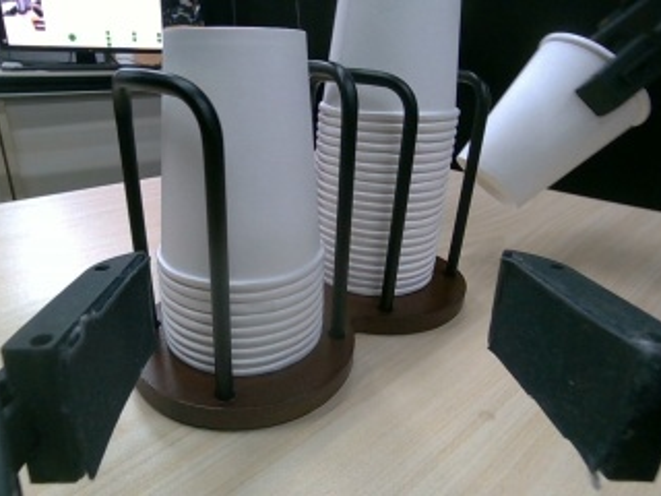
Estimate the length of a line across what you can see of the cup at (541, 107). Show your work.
Physical span ~ 6.5 cm
Opposite edges: (519, 75), (579, 162)
Apparent span = sqrt((579 - 519)**2 + (162 - 75)**2) = 106 px
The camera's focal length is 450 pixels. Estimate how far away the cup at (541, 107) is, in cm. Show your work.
Distance = focal length * physical span / apparent span = 450 * 6.5 / 106 = 27.6 cm
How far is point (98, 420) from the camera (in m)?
0.07
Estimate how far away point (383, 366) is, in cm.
21.3
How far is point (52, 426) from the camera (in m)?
0.07
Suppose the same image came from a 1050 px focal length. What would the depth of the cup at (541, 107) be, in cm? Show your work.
Distance = focal length * physical span / apparent span = 1050 * 6.5 / 106 = 64.4 cm
